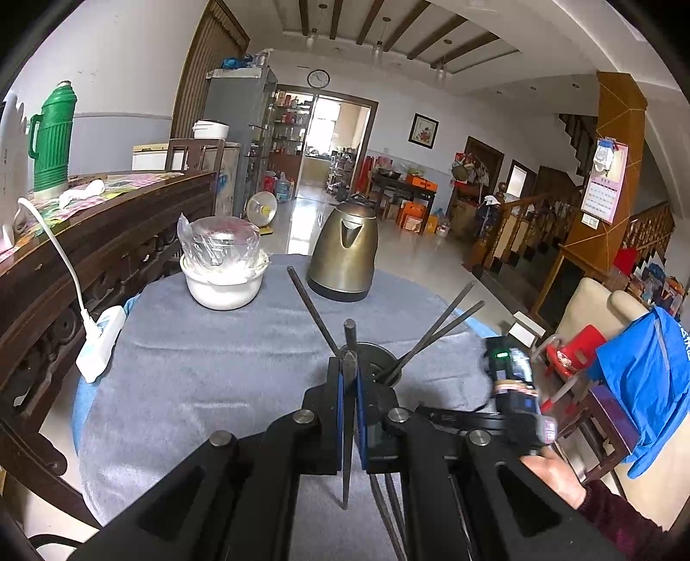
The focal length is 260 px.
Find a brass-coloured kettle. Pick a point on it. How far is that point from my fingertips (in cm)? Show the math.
Where the fingertips would meet: pixel (345, 364), depth ≈ 13.1 cm
Brass-coloured kettle: pixel (341, 266), depth ≈ 57.6 cm
Ahead = object depth − fingertip depth = 57.6 − 13.1 = 44.5 cm
Right of the fingertips ≈ -1.1 cm
Down from the fingertips ≈ -9.9 cm
Total distance = √(ahead² + right² + down²) = √(44.5² + (-1.1)² + (-9.9)²) = 45.6 cm
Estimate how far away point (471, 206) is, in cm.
419.3
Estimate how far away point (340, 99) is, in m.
3.57
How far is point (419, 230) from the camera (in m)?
4.38
